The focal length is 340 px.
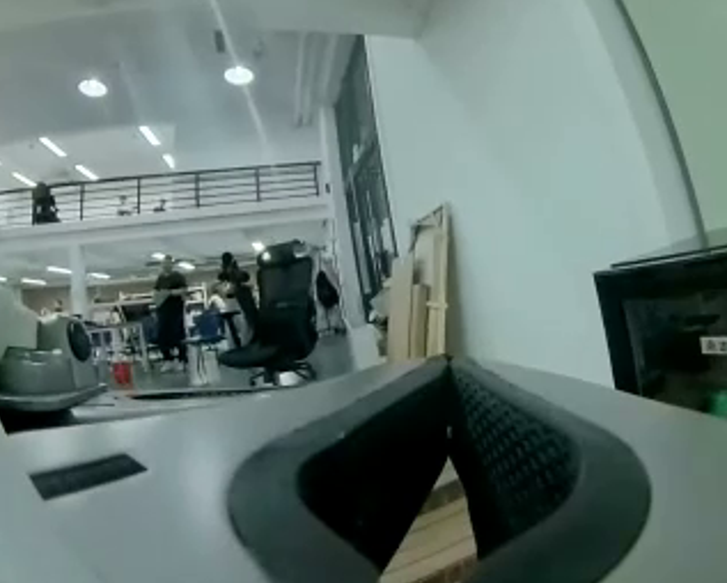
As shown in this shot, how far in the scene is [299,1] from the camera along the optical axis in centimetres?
163.4

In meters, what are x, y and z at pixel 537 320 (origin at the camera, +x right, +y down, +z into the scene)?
(0.752, 0.157, 1.426)

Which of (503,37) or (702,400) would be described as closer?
(702,400)

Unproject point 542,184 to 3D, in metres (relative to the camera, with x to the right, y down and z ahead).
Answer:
(0.705, -0.405, 1.202)

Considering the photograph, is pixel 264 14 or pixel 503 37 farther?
pixel 264 14

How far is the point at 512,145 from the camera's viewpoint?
51.76 inches

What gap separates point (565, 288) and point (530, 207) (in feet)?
1.217

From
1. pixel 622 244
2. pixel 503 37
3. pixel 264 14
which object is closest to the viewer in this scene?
pixel 622 244

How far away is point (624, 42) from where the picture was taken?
707 mm

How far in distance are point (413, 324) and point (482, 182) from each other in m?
1.010

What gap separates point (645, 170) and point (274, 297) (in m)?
2.385

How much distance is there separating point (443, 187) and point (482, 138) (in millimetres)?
514

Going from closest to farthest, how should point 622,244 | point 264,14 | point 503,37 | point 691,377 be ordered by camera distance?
point 691,377, point 622,244, point 503,37, point 264,14

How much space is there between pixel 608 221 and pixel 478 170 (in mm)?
819

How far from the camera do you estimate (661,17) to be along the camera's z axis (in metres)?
0.584

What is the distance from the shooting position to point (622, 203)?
34.00 inches

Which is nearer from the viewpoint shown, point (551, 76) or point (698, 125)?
point (698, 125)

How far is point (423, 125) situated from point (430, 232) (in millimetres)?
738

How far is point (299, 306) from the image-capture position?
2.494 meters

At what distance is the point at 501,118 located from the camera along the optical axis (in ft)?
4.402

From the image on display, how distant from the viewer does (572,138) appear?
99.1cm

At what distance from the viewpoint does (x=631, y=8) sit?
2.175 ft

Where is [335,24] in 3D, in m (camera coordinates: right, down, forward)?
(-0.261, -1.616, 1.772)
